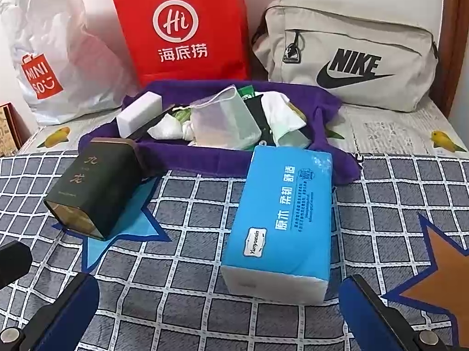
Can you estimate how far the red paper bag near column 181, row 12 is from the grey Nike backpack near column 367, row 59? 33.5cm.
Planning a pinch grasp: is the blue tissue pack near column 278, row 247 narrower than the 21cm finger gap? Yep.
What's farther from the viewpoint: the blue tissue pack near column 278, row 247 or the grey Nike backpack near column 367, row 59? The grey Nike backpack.
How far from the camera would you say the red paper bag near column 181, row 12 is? 42.1cm.
